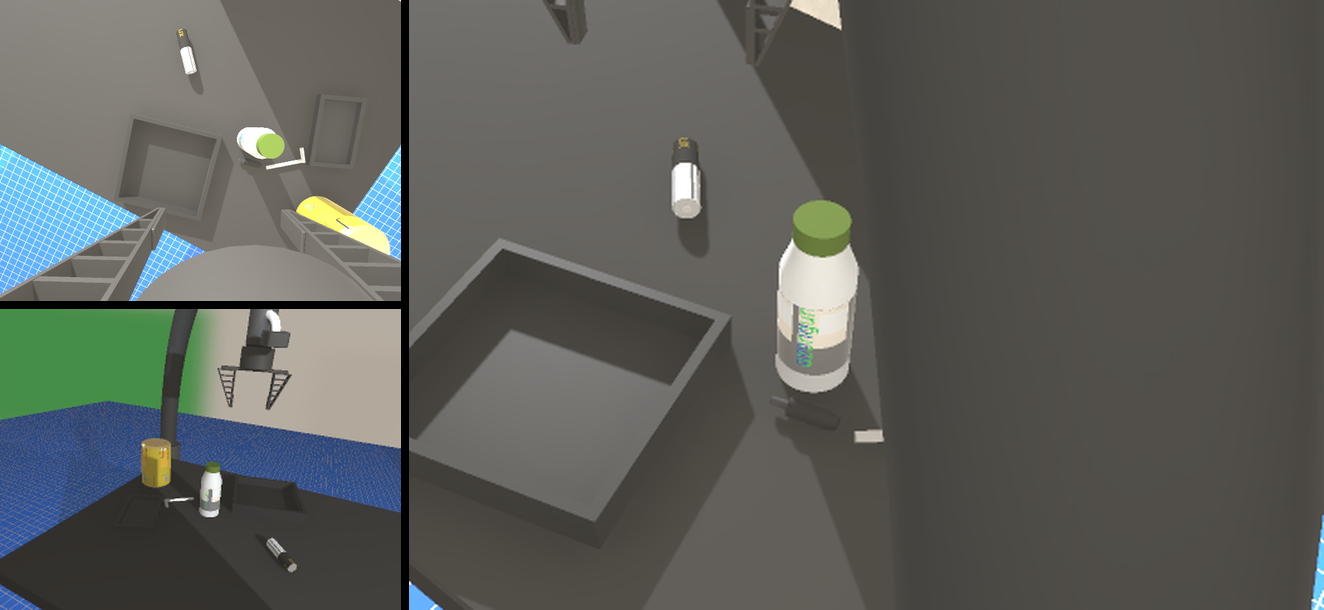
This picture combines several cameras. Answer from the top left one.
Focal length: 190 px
What left/right and up/down correction puts the can dead ahead of the jaws? Reply in plain English.
To center the can on the tool axis, the gripper moves 176 mm to the right and 70 mm down.

Estimate the vertical offset, in the end effector's frame, from the end-effector axis to the battery. Reply in plain English.
The up/down move of the end effector in its own frame that lines it up with the battery is 180 mm up.

The gripper should point straight at the bottle. How far must it move in each in-plane direction? Reply in plain English.
To face the bottle head-on, the hand should translate 54 mm to the right and 40 mm up.

What's the along-axis gap between the gripper tips and the battery? Reply in plain English.
The approach-axis offset between the TCP and the battery is 201 mm.

Align with the battery: left or right? Reply in plain English.
In the photo, the battery is found to the left of the gripper.

